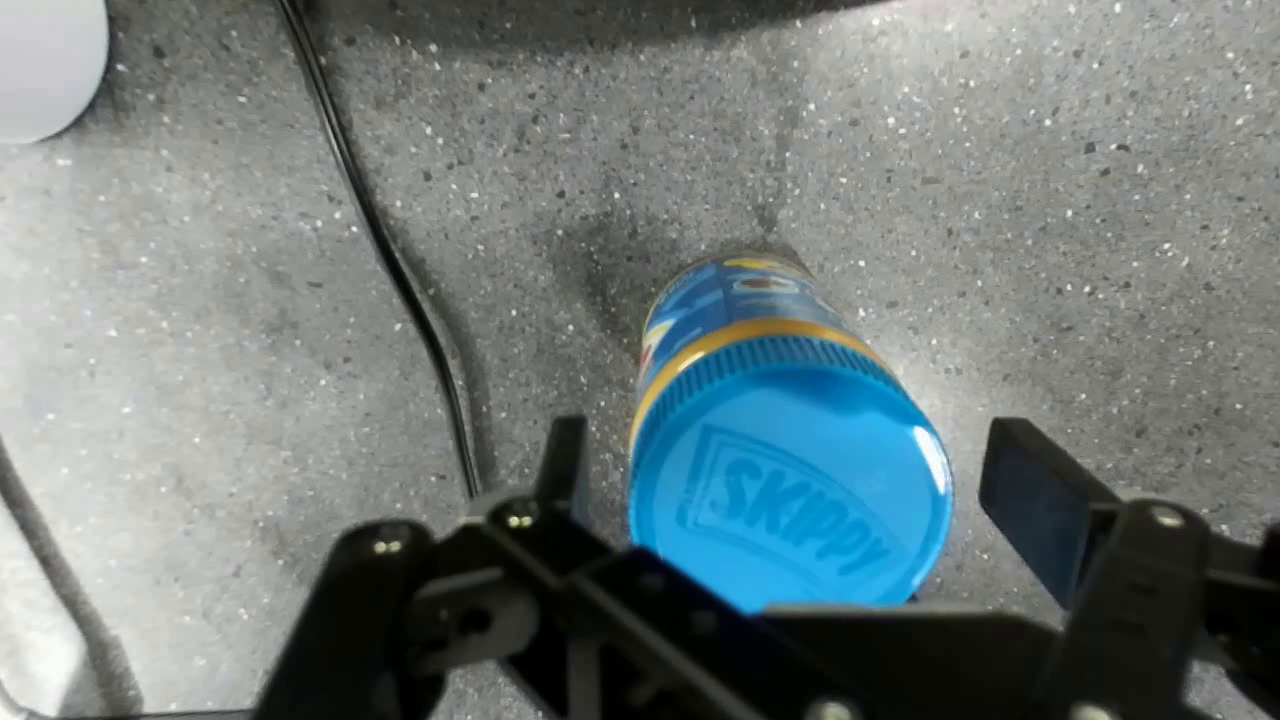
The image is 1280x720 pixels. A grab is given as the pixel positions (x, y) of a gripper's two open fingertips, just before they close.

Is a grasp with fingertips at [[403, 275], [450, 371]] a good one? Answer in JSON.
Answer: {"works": false, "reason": "too_narrow"}

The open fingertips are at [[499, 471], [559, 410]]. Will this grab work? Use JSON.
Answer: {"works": false, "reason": "misses"}

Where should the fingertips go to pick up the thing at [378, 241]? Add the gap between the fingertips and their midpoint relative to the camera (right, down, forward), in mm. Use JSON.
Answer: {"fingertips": [[408, 360], [472, 342]], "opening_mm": 27, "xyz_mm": [-81, -4, 288]}

